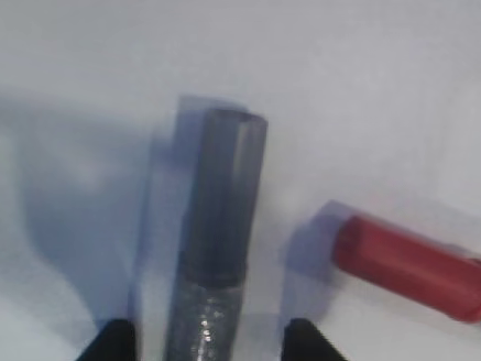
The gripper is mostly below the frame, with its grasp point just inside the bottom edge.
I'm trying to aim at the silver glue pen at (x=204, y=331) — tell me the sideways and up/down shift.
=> 0.001 metres to the left and 0.012 metres up in the gripper's own frame.
